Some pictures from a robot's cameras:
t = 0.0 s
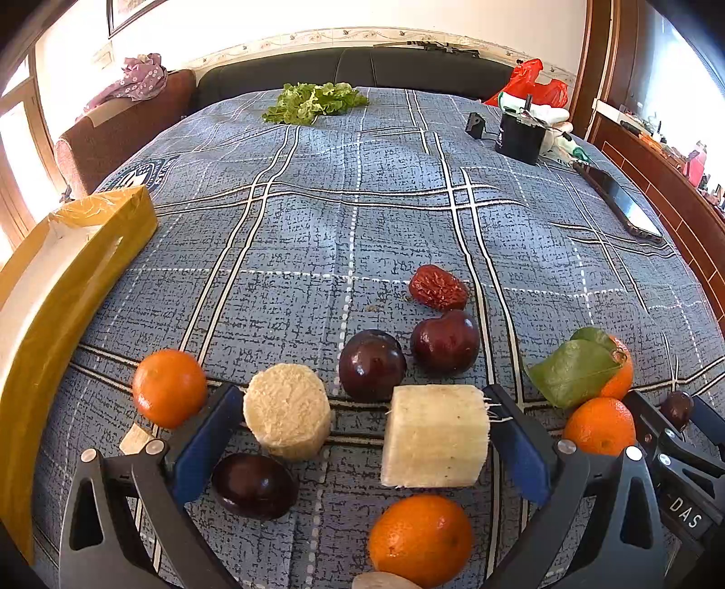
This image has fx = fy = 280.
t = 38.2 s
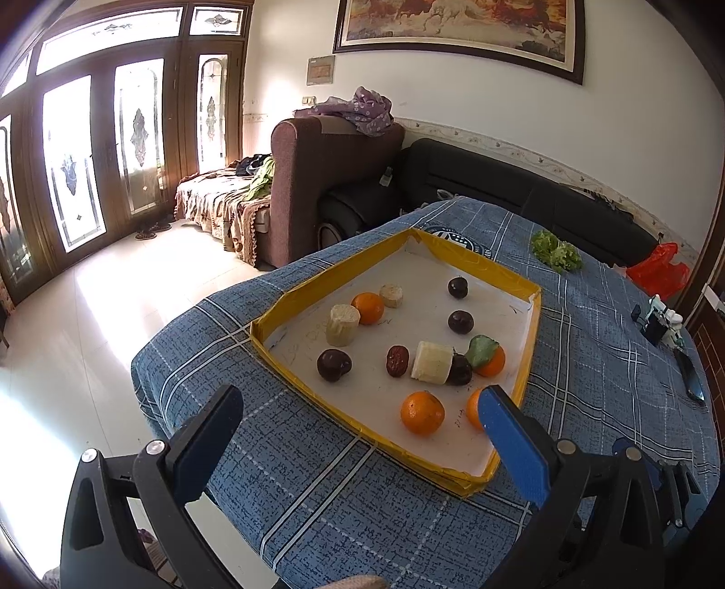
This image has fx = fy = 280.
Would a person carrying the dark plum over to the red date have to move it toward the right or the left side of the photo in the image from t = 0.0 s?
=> right
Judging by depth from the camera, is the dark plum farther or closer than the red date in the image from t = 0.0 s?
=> closer
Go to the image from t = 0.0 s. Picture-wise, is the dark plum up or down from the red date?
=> down
